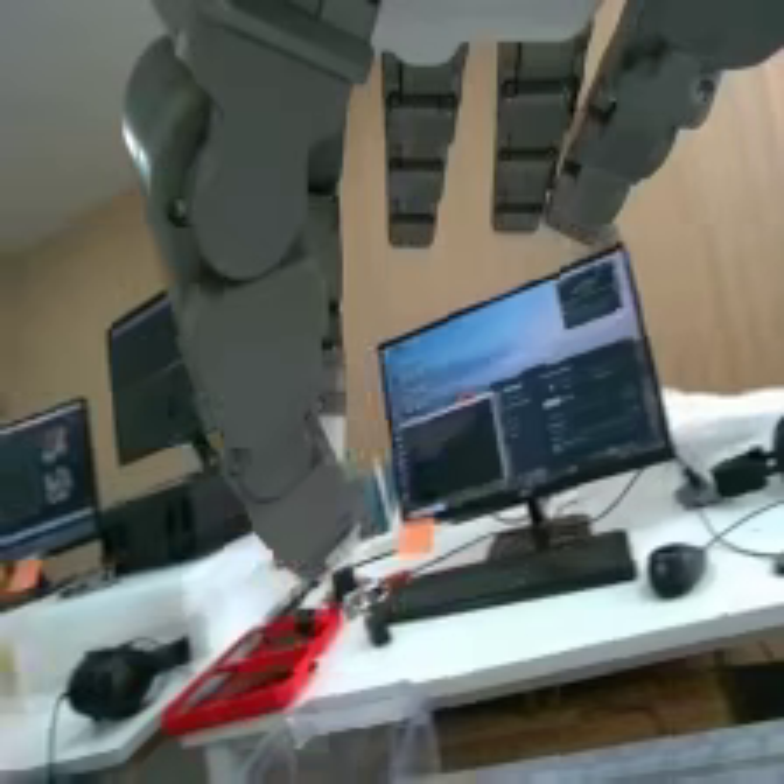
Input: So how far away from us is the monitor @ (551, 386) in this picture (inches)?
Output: 38 in
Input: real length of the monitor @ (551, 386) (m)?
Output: 0.53 m
